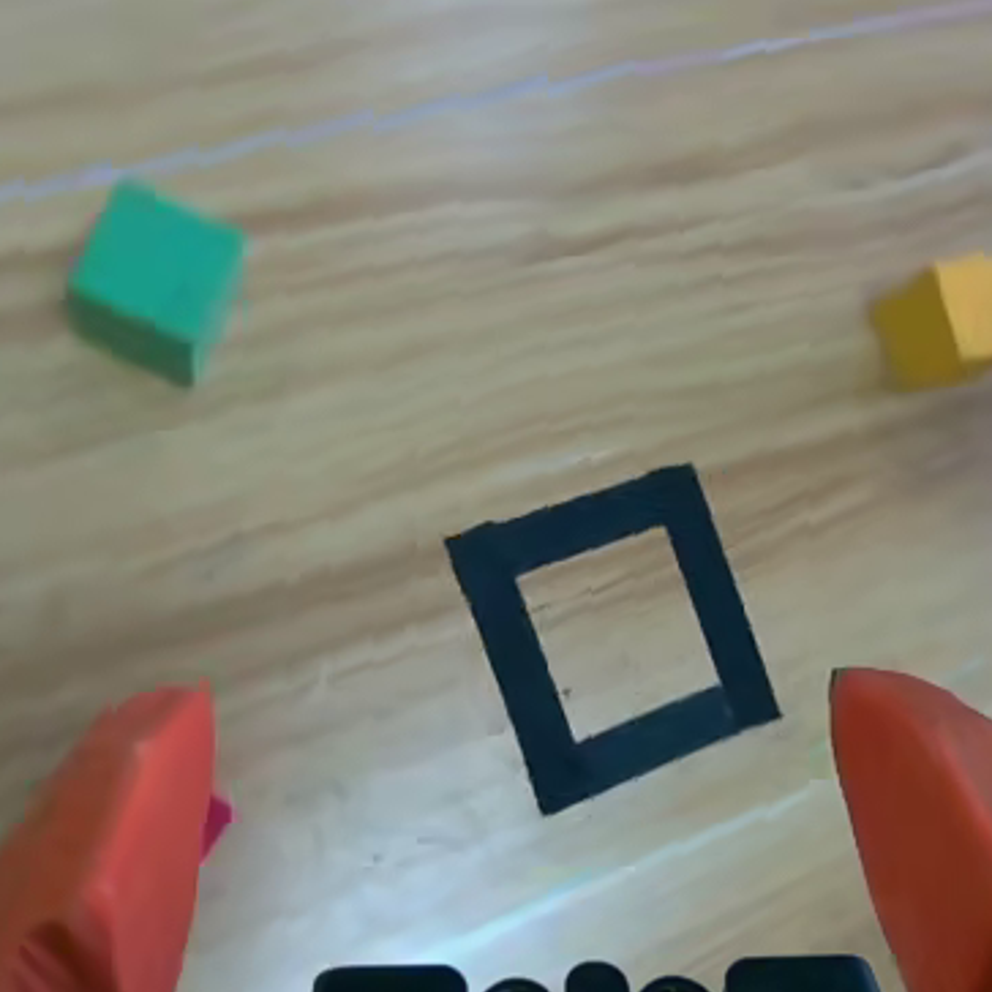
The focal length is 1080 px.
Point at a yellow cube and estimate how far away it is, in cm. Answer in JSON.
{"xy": [952, 314], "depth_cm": 39.4}
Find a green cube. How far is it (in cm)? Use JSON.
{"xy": [156, 276], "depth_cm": 32.1}
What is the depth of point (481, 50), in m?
0.40
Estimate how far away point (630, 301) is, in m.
0.41
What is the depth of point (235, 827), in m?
0.35
